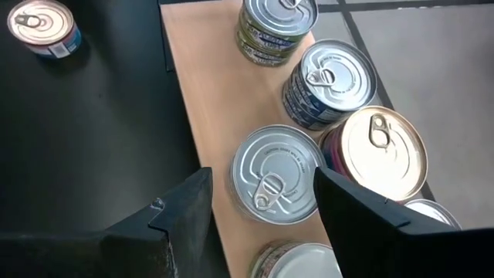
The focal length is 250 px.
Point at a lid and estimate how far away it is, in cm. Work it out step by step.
Location: (279, 155)
Opposite edges: (267, 221), (285, 126)
Size in pixels = sqrt((285 - 267)**2 + (221 - 126)**2) = 97 px
True size ~ 8.6 cm
Depth = focal length * true size / size in pixels = 250 * 8.6 / 97 = 22.2 cm
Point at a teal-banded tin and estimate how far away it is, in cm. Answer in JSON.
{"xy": [332, 82], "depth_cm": 26.3}
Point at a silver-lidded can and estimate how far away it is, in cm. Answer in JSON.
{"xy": [426, 207], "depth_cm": 23.6}
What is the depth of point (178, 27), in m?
0.316
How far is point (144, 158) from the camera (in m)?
0.400
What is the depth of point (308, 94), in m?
0.255
